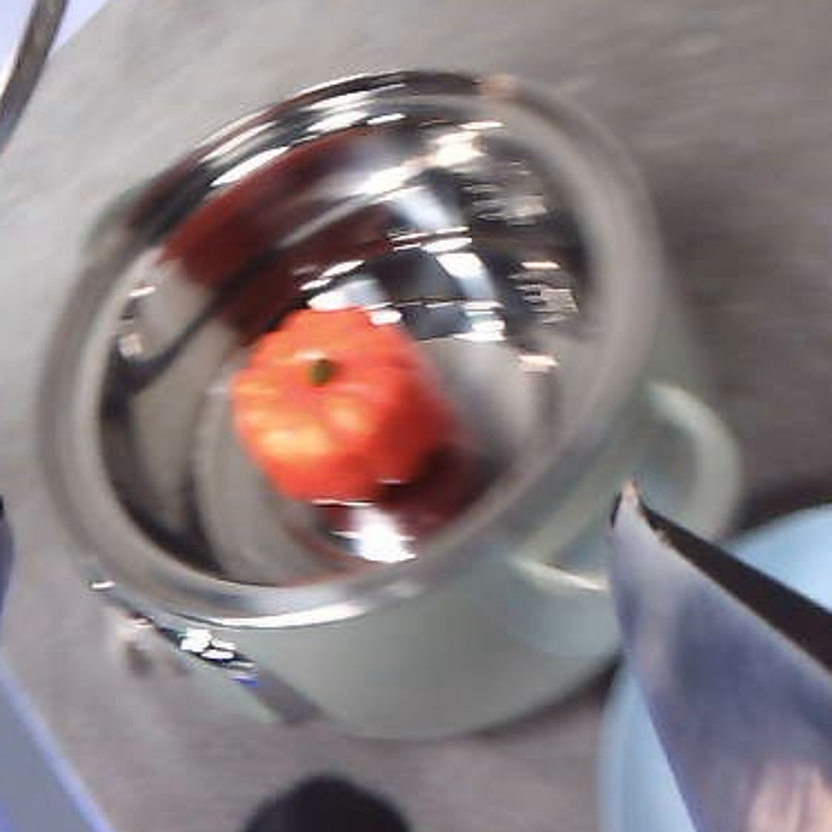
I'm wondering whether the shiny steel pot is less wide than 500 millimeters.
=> yep
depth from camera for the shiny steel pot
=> roughly 423 millimeters
